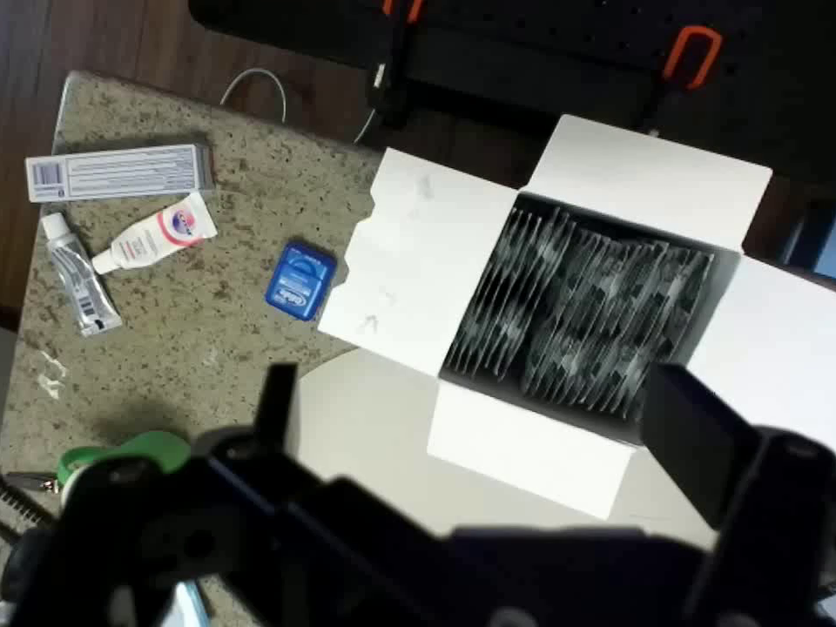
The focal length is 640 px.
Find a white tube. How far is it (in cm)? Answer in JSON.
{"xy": [171, 229], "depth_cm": 49.0}
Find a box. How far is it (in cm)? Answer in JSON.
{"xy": [791, 347], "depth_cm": 27.6}
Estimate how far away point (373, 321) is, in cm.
30.5
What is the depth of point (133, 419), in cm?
52.7
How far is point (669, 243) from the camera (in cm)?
31.6
